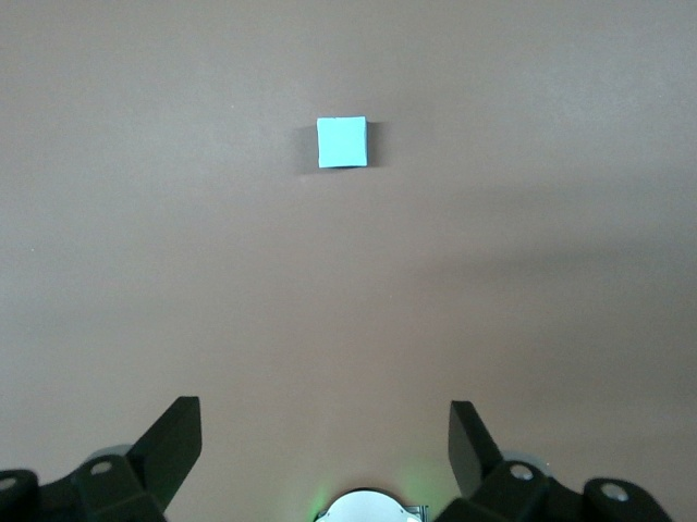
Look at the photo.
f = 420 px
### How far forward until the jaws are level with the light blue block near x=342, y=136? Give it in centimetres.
Approx. 37.3 cm.

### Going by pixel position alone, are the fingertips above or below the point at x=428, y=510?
Above.

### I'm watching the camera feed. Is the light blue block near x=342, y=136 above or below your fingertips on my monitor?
Above.

